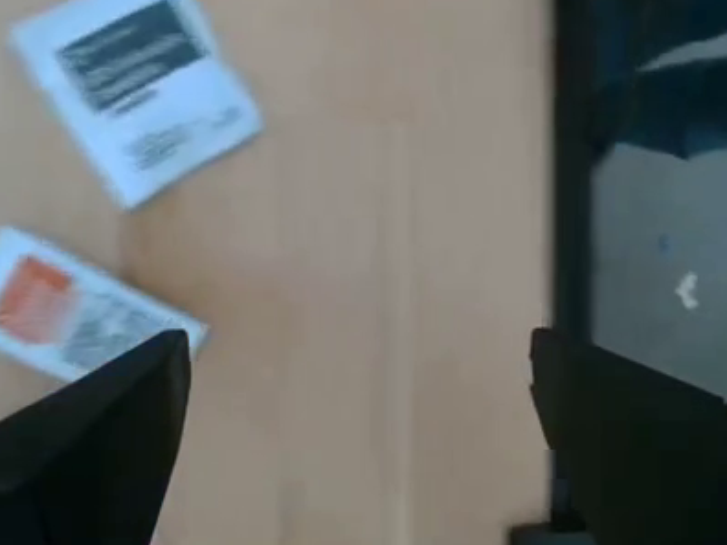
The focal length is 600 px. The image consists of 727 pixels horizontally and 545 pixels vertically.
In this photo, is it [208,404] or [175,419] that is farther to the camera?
[208,404]

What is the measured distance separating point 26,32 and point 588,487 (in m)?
0.169

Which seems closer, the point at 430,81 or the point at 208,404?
the point at 208,404

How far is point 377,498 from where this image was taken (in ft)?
0.666

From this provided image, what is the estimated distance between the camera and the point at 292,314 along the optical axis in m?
0.187

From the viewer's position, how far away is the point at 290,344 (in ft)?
0.616

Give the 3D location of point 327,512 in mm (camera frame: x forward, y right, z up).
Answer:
(196, -12, -79)

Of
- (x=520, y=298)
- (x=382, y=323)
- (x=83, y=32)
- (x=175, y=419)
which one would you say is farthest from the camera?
(x=520, y=298)

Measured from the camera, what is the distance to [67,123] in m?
0.158

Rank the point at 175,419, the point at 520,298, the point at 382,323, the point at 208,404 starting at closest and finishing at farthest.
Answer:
the point at 175,419
the point at 208,404
the point at 382,323
the point at 520,298

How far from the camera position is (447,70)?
0.667ft

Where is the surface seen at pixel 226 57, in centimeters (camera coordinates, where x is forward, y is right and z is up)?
(17.4, -4.1, 6.5)

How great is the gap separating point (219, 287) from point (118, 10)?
0.085 m

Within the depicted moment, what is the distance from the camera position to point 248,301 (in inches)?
7.15

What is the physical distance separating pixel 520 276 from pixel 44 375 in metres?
0.160

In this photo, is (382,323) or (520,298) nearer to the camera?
(382,323)

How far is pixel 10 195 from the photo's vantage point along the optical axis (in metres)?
0.154

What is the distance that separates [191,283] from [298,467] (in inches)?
2.70

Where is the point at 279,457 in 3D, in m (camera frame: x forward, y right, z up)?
(0.189, -0.027, -0.059)

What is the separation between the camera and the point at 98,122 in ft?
0.526

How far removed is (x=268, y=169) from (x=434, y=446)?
0.110 metres

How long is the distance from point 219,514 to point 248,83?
0.133 meters

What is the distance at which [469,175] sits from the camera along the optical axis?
0.686 ft
